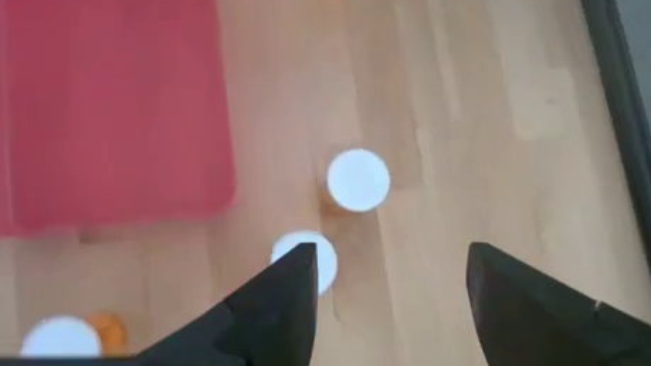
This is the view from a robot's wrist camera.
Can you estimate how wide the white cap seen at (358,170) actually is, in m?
0.045 m wide.

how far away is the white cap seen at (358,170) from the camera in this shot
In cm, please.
It's roughly 32.7 cm from the lens.

